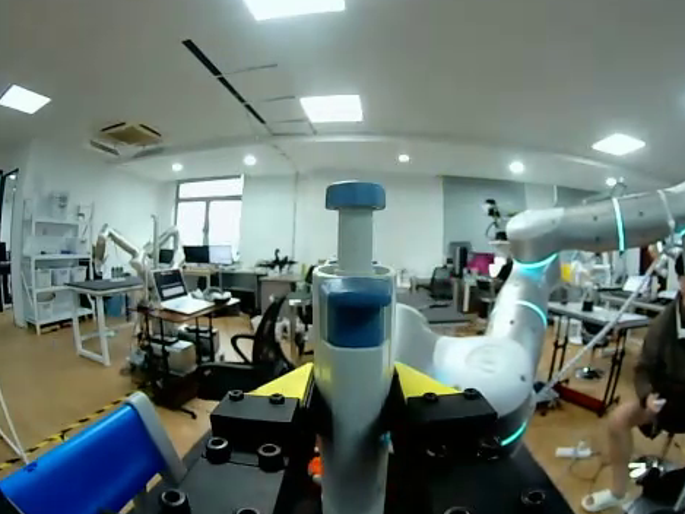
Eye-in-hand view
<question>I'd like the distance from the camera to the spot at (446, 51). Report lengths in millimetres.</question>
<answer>That's 1844 millimetres.</answer>
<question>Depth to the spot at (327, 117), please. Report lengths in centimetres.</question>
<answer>Estimated at 312.8 centimetres.</answer>
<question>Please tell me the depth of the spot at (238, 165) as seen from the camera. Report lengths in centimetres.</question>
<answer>Depth: 489.6 centimetres.</answer>
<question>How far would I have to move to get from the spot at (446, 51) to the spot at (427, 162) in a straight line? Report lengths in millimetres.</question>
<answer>Best guess: 2790 millimetres.</answer>
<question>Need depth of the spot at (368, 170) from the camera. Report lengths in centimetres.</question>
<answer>Around 528.8 centimetres.</answer>
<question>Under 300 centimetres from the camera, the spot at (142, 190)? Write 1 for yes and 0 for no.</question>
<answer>0</answer>
